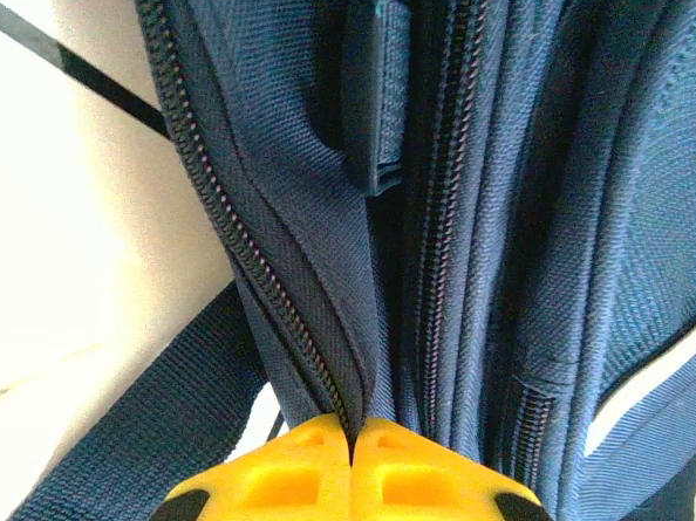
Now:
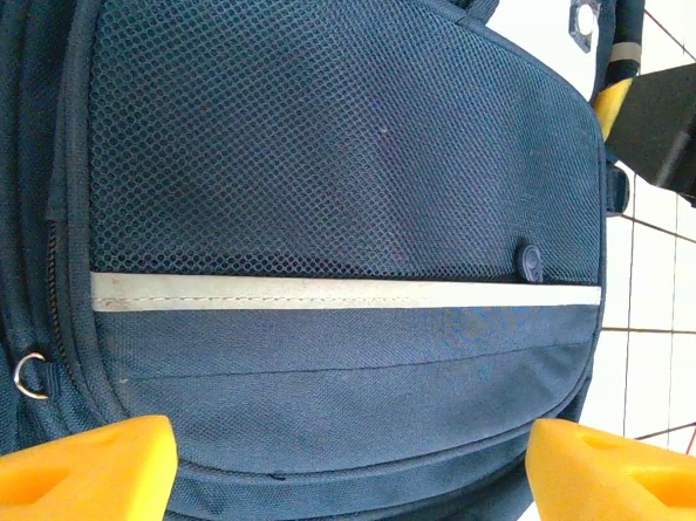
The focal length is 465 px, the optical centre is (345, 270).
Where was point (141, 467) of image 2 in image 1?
on the gripper
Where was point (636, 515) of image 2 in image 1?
on the gripper
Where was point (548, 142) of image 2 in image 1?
out of view
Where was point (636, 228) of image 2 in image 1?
hidden
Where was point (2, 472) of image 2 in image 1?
on the gripper
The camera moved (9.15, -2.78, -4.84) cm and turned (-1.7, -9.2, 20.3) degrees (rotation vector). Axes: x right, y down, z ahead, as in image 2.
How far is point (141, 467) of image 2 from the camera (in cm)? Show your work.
Same point in image 1: it moves with the camera, so can't triangulate
Estimated depth ~ 8.0 cm
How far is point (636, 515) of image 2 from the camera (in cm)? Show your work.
Same point in image 1: it moves with the camera, so can't triangulate
Estimated depth ~ 6.0 cm
